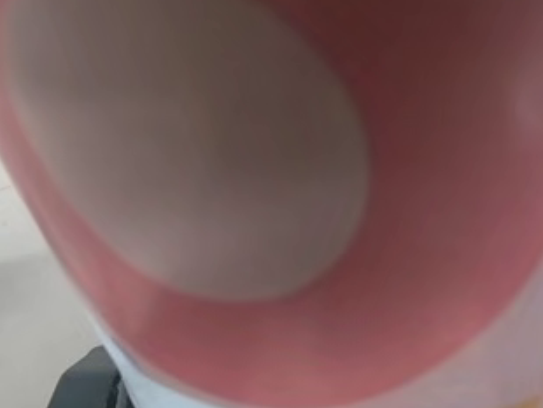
Prompt: Give me the depth of the spot at (475, 321). (in millimetres)
Response: 52 millimeters

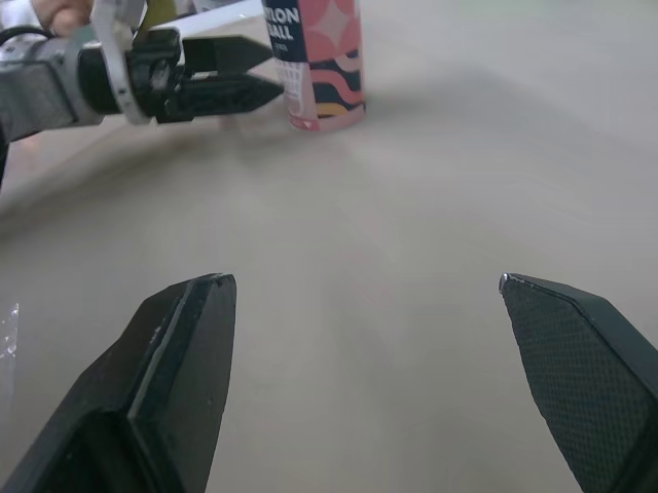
Prompt: Give me the depth of the spot at (219, 44). (in millimetres)
Response: 326 millimeters

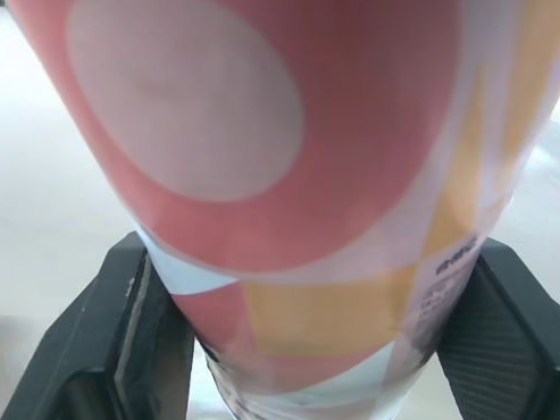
Prompt: Give me the depth of the spot at (432, 132). (in millimetres)
Response: 50 millimeters

